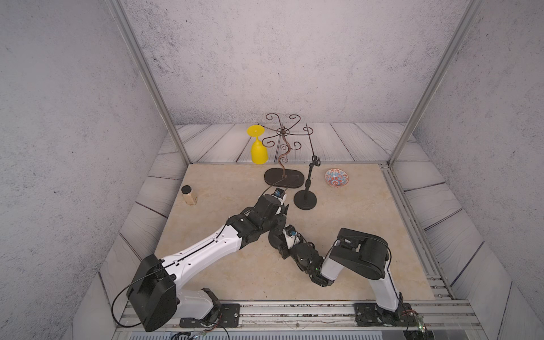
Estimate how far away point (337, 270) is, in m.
0.641
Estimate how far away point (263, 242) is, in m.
0.937
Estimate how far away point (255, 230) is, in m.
0.570
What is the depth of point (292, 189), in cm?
111.1
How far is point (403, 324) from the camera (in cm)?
72.2
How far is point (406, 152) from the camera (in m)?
1.164
